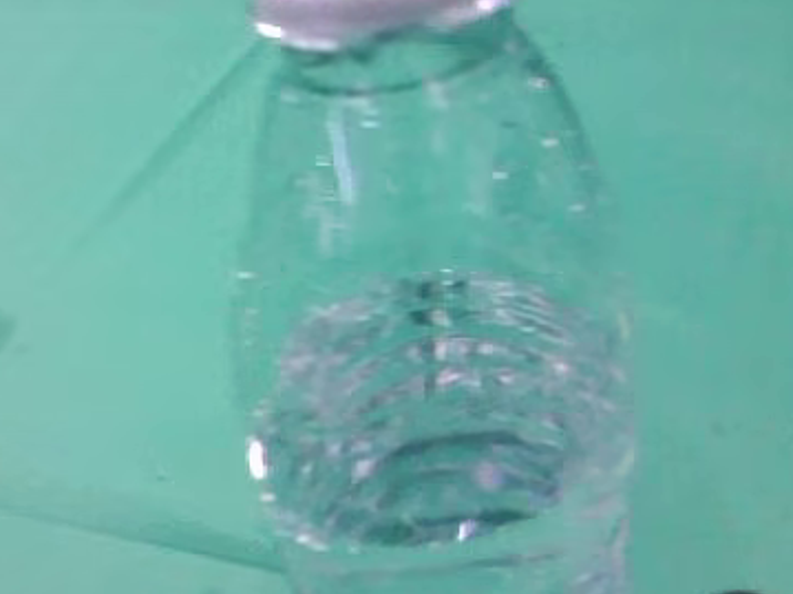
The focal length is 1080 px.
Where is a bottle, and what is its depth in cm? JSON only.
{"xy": [449, 575], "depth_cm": 14.0}
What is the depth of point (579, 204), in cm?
36.4
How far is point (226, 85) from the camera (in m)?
0.486
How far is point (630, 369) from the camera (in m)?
0.297
